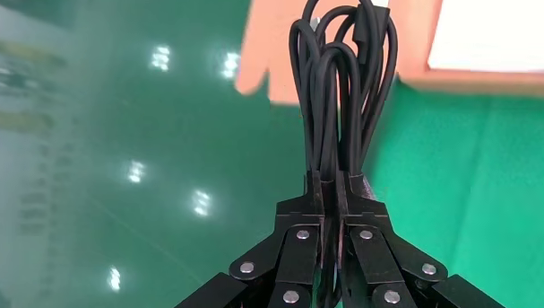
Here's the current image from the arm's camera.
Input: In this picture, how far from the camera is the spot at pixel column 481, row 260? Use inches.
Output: 13.7
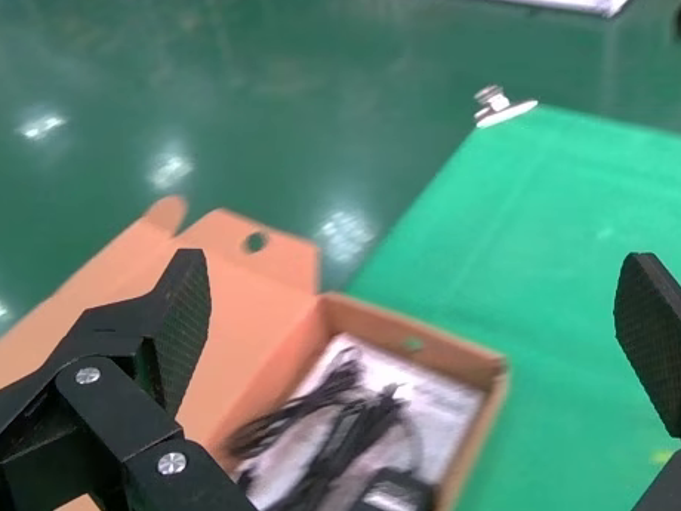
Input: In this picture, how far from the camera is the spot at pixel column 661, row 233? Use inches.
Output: 25.0
